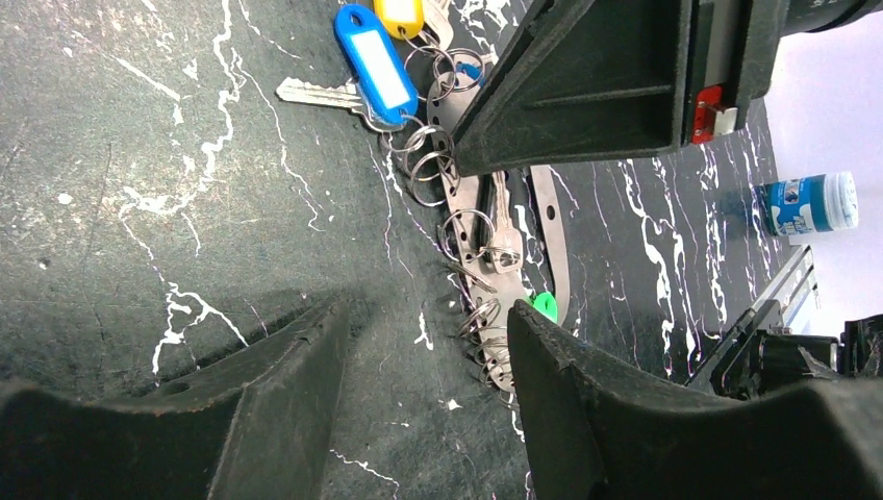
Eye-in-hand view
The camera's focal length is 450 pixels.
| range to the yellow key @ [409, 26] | 19 centimetres |
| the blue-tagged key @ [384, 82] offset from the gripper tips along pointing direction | 8 centimetres |
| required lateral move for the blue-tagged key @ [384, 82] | left |
